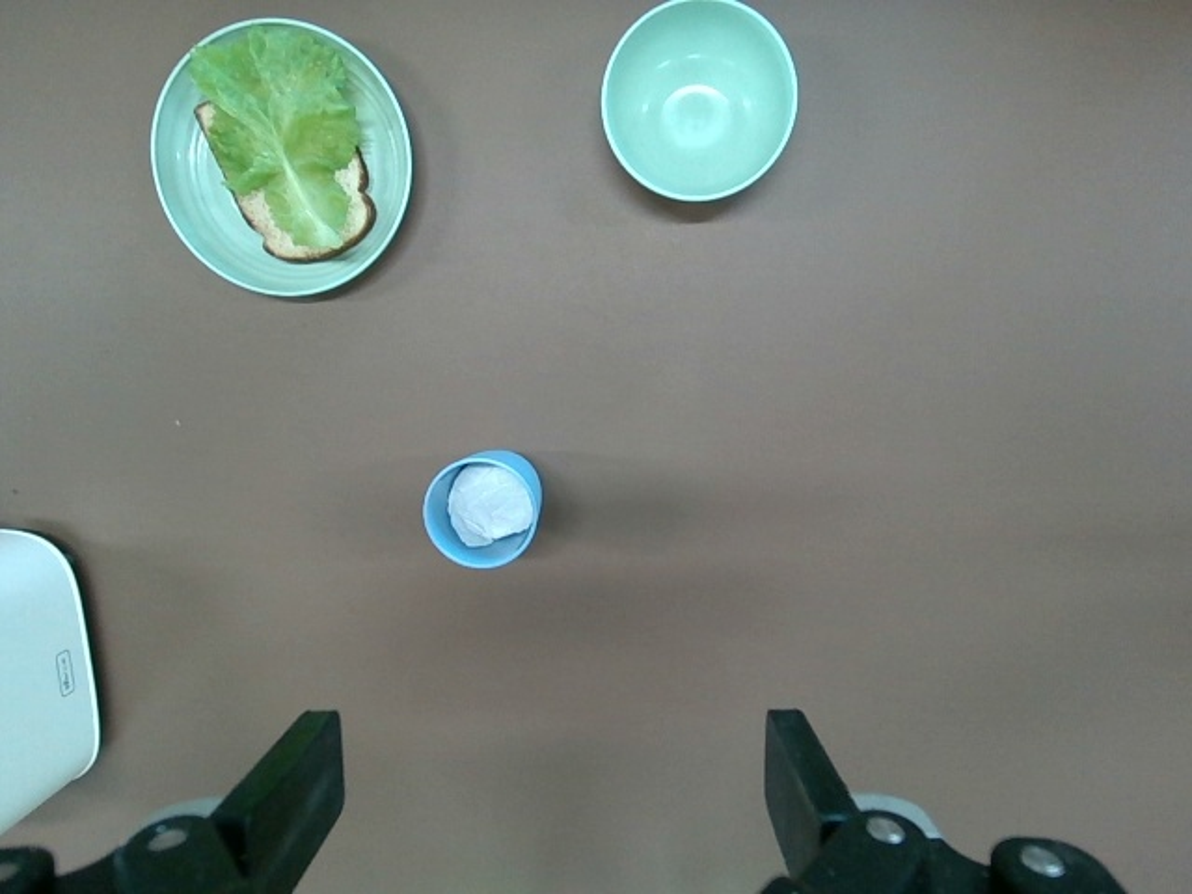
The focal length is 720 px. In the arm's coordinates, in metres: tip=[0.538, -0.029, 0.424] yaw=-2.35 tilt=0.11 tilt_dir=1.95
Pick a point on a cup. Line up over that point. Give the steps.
Cup: at (503, 550)
Going straight down, the gripper lands at: (613, 429)
Gap right in the image ≈ -0.080 m
Gap up in the image ≈ -0.077 m
Image right, in the arm's axes = (cos(yaw), sin(yaw)) = (cos(-2.35), sin(-2.35)) = (-0.703, -0.711)
Image up, in the arm's axes = (-sin(yaw), cos(yaw)) = (0.711, -0.703)
Move = gap right × image right + gap up × image up = -0.080 × (-0.703, -0.711) + (-0.077) × (0.711, -0.703) = (0.001, 0.111) m
Target = tip + move = (0.538, -0.029) + (0.001, 0.111) = (0.539, 0.082) m
Distance to move = √(0.001² + 0.111²) = 0.111 m
Lined up already (within 0.02 m)? 0.111 ≥ 0.02, so no
